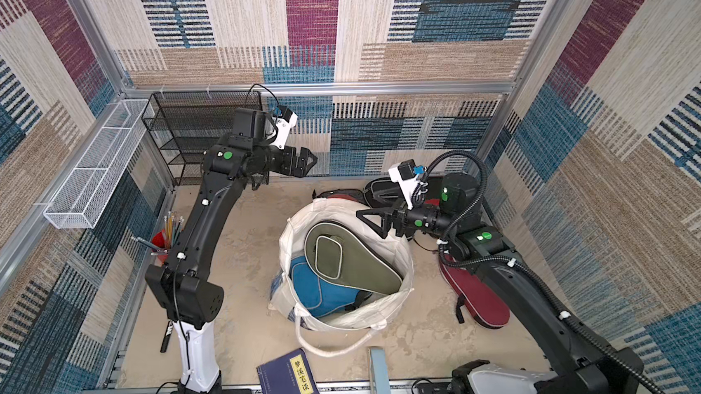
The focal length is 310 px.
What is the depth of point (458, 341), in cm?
84.2
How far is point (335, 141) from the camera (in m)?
1.147
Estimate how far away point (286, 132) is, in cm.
69.6
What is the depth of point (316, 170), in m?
1.243
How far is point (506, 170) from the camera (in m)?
1.045
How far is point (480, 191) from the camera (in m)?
0.533
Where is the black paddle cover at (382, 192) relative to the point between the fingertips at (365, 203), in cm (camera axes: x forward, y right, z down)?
1.8, 4.2, -2.5
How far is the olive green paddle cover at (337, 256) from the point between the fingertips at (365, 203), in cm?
19.5
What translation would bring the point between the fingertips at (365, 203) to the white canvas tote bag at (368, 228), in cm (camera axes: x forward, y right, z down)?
-4.9, -0.1, 5.4
